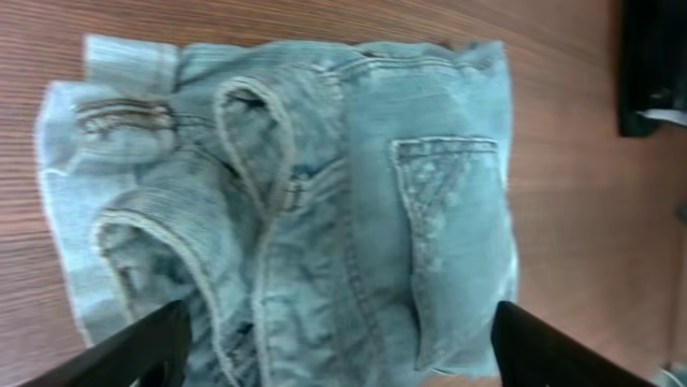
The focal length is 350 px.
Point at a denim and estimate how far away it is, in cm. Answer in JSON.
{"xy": [273, 176], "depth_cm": 12.5}
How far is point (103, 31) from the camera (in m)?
0.156
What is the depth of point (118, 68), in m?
0.156
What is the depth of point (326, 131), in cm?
13.5
